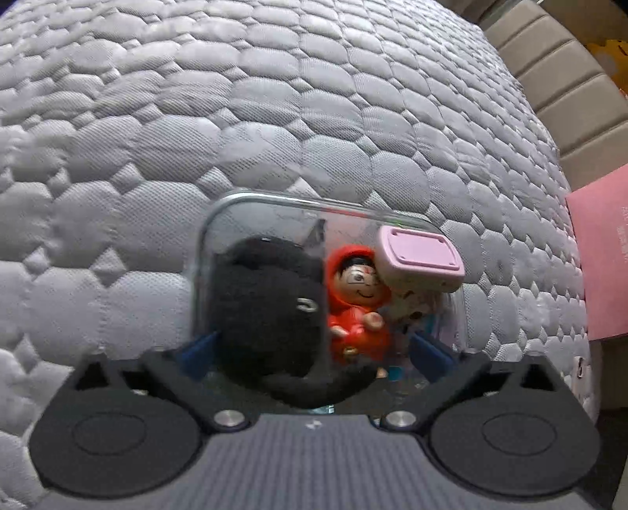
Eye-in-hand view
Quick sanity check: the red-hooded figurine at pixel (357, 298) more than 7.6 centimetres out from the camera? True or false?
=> True.
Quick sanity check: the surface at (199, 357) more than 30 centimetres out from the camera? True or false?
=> False.
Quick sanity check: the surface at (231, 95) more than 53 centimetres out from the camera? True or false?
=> False.
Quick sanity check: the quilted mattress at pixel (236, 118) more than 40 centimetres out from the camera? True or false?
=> False.
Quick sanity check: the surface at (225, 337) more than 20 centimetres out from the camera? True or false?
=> False.
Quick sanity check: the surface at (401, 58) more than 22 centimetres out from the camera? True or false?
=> True.
